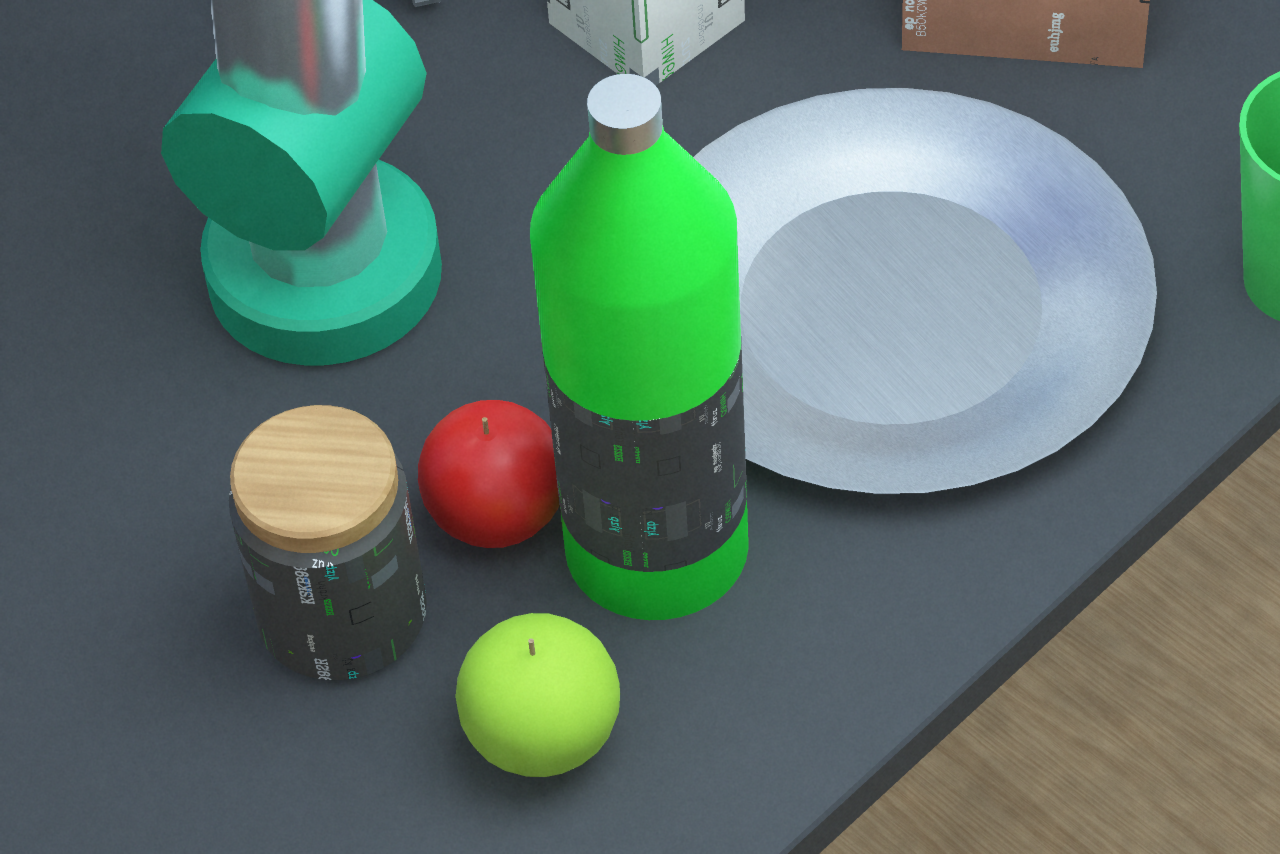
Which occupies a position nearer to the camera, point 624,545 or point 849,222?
point 624,545

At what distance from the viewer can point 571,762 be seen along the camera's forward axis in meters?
1.506

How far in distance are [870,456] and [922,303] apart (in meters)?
0.106

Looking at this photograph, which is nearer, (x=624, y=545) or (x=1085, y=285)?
(x=624, y=545)

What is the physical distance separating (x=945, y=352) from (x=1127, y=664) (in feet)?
2.863

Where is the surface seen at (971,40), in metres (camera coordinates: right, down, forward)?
(0.176, -0.205, 1.786)

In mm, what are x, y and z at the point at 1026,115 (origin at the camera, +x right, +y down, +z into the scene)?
(203, -163, 1768)

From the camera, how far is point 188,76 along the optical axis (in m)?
1.813

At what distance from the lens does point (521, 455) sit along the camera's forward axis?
1573mm

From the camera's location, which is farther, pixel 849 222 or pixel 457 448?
pixel 849 222

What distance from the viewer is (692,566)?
1.558 metres

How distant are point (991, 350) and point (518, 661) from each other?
0.320 metres

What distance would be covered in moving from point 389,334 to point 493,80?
188 millimetres

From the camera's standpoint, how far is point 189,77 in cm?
181.3

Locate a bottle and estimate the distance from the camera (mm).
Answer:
(643, 362), 1431 mm

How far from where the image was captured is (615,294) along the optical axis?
55.11 inches

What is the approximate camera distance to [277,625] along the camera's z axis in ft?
5.067

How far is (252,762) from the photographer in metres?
1.549
